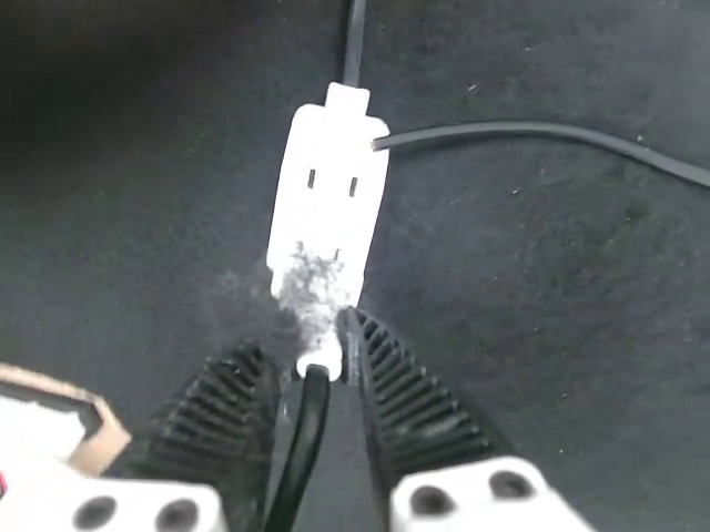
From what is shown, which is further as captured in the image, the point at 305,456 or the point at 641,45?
the point at 641,45

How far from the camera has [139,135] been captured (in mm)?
154

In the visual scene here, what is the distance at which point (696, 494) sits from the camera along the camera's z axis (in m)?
0.227

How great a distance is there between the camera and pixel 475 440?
87mm

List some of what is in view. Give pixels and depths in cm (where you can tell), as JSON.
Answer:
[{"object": "black cord", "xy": [303, 443]}, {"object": "outlet block", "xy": [331, 188], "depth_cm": 13.8}, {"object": "white plug", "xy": [320, 356]}]

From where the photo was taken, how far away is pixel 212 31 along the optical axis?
0.141 meters

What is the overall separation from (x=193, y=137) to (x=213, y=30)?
0.031 m

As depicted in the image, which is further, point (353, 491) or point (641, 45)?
point (353, 491)

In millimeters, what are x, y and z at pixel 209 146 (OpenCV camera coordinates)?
(-43, -35, 156)

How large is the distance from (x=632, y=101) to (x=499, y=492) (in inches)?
4.99

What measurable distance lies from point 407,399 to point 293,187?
0.067m

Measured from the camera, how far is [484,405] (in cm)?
20.1

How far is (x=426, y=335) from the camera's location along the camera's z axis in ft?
0.611

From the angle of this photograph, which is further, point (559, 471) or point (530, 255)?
point (559, 471)

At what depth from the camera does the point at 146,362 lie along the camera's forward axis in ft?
0.625

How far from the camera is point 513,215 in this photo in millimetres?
166

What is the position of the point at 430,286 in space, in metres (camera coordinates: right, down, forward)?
(0.029, 0.010, 0.177)
